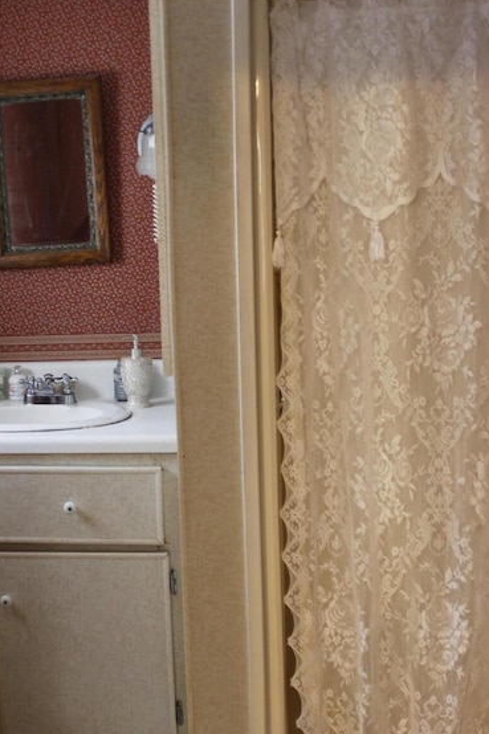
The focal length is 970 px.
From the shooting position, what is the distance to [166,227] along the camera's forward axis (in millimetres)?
2149

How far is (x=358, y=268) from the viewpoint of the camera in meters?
2.07

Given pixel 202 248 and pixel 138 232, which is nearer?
pixel 202 248

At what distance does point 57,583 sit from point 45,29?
1644 millimetres

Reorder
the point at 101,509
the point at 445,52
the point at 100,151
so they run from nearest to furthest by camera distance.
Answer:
the point at 445,52 → the point at 101,509 → the point at 100,151

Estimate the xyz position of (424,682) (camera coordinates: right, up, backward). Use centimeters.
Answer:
(41, -72, -218)

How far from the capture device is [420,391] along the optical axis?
2096 mm

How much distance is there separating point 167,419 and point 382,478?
73 cm

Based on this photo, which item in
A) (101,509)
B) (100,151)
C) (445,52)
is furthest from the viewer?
(100,151)

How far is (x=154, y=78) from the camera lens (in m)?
2.17

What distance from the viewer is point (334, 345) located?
6.88ft

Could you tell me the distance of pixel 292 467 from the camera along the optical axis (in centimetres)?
213

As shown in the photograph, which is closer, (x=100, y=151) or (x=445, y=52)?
(x=445, y=52)

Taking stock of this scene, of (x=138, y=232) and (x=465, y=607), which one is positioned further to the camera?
(x=138, y=232)

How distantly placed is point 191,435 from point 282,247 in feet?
1.52

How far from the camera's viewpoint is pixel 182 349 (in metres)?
2.15

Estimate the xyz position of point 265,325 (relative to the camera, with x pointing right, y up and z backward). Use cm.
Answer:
(5, 9, -213)

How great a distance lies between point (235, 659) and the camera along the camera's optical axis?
2.21 metres

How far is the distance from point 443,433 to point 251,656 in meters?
0.67

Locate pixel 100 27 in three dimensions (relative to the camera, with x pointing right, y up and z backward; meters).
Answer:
(-0.43, 1.01, -2.91)

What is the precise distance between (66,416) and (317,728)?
3.78 ft

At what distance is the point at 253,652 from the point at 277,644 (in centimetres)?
6

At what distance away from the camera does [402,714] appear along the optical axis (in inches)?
86.1
